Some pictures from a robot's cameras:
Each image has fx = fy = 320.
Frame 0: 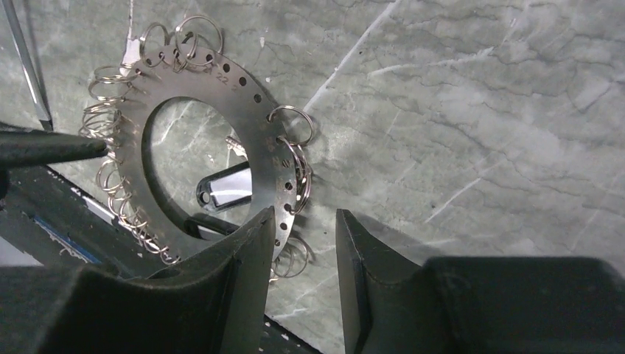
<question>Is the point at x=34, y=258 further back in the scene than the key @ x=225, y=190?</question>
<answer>Yes.</answer>
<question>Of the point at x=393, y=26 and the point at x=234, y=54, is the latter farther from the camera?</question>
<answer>Yes.</answer>
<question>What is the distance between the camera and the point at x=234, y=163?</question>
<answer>Close to 18.2 centimetres.</answer>
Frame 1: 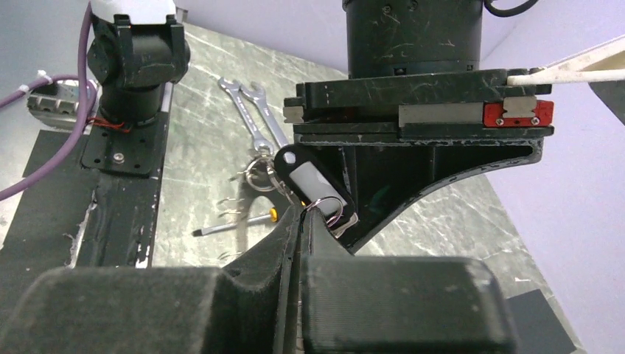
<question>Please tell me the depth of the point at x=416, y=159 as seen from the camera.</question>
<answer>14.3 centimetres from the camera.</answer>
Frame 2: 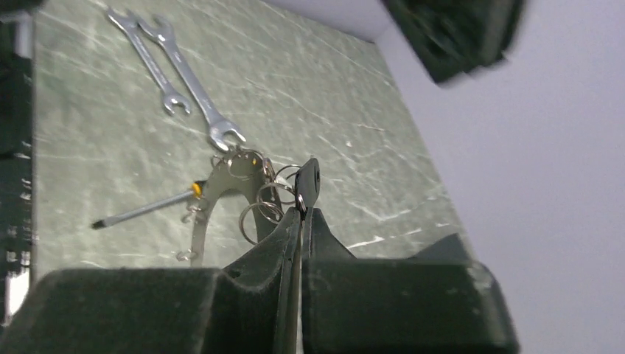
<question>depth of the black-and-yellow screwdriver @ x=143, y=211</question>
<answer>Looks like 32.2 centimetres.</answer>
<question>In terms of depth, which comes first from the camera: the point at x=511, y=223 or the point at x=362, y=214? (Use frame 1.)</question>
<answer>That's the point at x=362, y=214.</answer>
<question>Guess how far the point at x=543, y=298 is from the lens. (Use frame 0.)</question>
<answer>I'd estimate 3.1 centimetres.</answer>
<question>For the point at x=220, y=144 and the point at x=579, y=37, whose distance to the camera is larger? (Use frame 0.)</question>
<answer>The point at x=220, y=144 is further away.</answer>
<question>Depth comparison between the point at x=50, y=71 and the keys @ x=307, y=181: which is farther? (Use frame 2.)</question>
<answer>The point at x=50, y=71 lies farther out.</answer>
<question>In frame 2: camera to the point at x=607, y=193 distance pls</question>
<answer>Maybe 51.9 centimetres.</answer>
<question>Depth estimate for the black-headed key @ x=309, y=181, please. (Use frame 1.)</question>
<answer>I'd say 15.4 centimetres.</answer>
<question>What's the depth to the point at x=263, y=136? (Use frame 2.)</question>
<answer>47.1 centimetres from the camera.</answer>
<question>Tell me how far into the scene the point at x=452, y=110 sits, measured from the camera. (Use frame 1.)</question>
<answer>The camera is 11.2 centimetres from the point at x=452, y=110.</answer>
